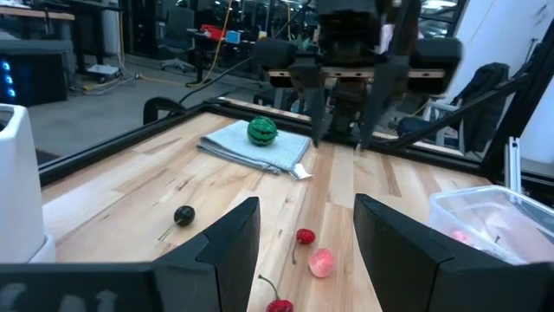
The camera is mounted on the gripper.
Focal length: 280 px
1. The grey mat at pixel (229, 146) is how far from the camera? In centimetres, please. Roughly is fine. Format: JSON
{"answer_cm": 54}
2. How broad is the green striped ball? In centimetres, please. Roughly is fine. Format: JSON
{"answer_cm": 6}
3. Need to know the nearer one: the small red cherry or the green striped ball. Format: JSON
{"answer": "small red cherry"}
